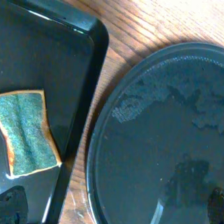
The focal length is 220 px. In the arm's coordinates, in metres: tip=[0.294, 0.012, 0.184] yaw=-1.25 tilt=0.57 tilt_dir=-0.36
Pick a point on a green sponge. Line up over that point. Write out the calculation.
Green sponge: at (25, 132)
Where the gripper would land: (58, 145)
Error right in the image ≈ -0.038 m
Error up in the image ≈ 0.017 m
Image right, in the arm's axes = (cos(yaw), sin(yaw)) = (cos(-1.25), sin(-1.25)) = (0.315, -0.949)
Image up, in the arm's axes = (-sin(yaw), cos(yaw)) = (0.949, 0.315)
Move = error right · image right + error up · image up = -0.038 · (0.315, -0.949) + 0.017 · (0.949, 0.315) = (0.004, 0.041) m
Target = tip + move = (0.294, 0.012) + (0.004, 0.041) = (0.298, 0.053) m
Length of the move = √(0.004² + 0.041²) = 0.041 m
Lined up already (within 0.02 m)? 0.041 ≥ 0.02, so no
